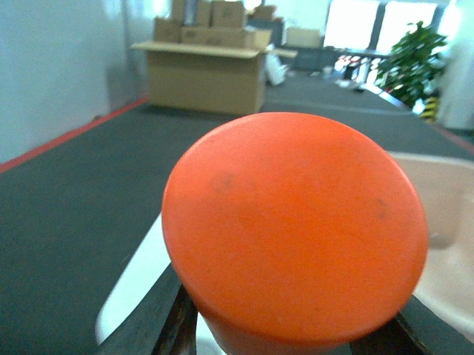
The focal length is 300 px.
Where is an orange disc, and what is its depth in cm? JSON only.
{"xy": [295, 233], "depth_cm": 6.2}
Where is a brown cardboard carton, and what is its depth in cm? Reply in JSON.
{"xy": [227, 12], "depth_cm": 110.8}
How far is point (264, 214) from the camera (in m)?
0.061
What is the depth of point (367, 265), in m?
0.062
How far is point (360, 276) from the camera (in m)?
0.062
